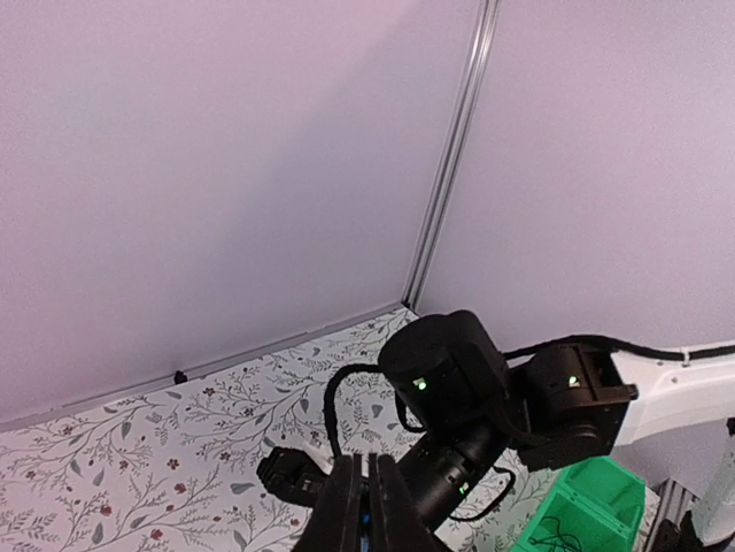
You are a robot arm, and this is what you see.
depth of pixel (640, 183) (inches) = 21
pixel (204, 406) depth value (inches) = 21
estimated 3D distance, pixel (92, 460) to pixel (640, 183) (inches) = 37
camera depth of pixel (302, 311) (inches) = 29
camera depth of pixel (92, 460) (inches) = 16
pixel (697, 189) distance from lens (inches) = 18
camera depth of pixel (393, 86) (inches) = 24
